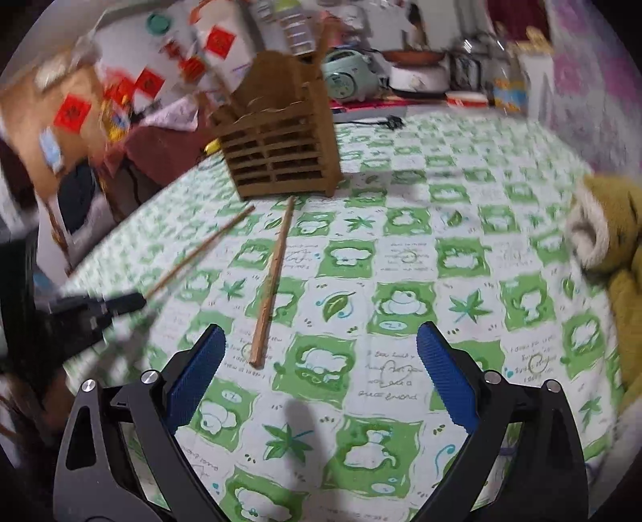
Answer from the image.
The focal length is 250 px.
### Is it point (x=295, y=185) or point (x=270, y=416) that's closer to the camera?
Point (x=270, y=416)

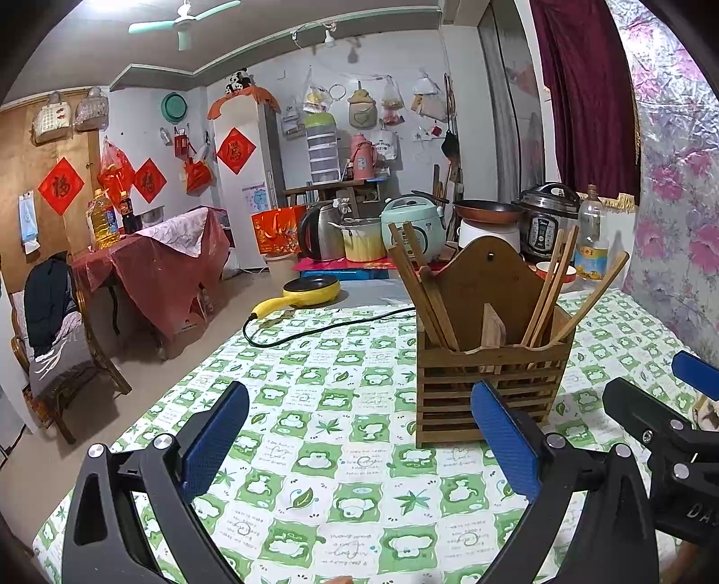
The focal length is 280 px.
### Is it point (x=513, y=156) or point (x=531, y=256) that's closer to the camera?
Point (x=531, y=256)

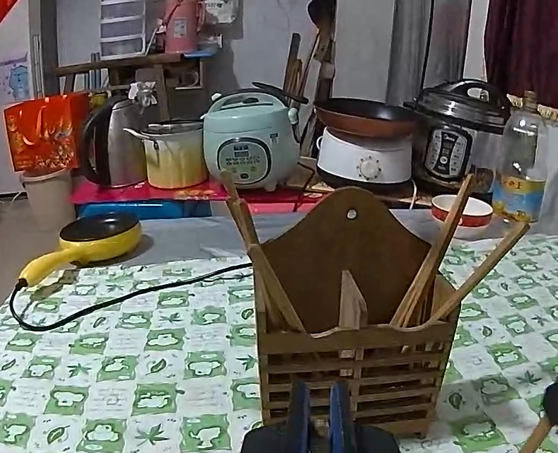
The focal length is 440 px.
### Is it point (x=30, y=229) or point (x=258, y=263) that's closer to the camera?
Point (x=258, y=263)

